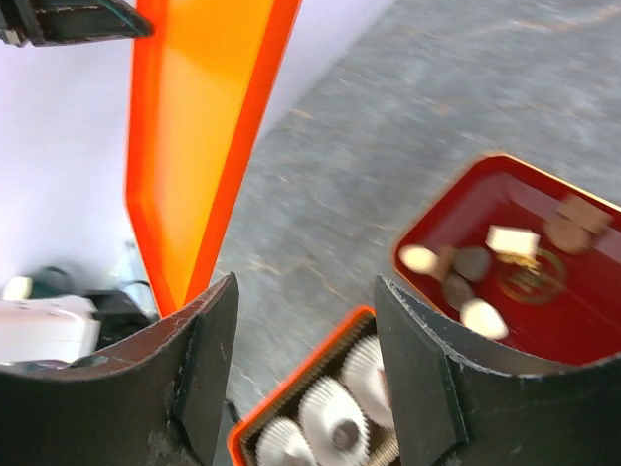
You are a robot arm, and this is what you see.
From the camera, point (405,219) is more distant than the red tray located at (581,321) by 5 in.
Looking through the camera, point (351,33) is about 27 in away.
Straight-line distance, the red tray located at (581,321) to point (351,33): 23 in.
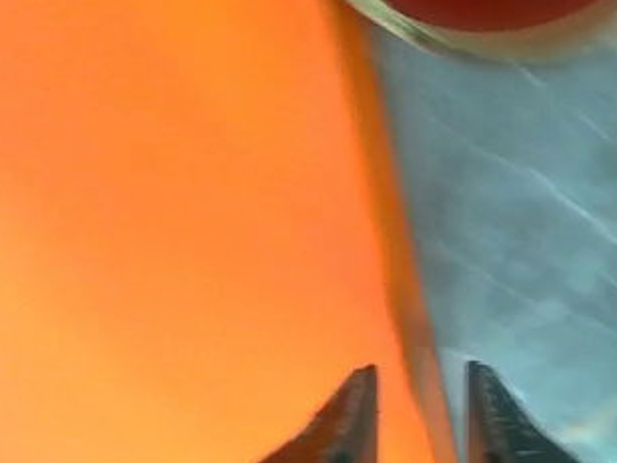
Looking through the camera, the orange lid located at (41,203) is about 7 in away.
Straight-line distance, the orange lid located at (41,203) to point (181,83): 2 in.
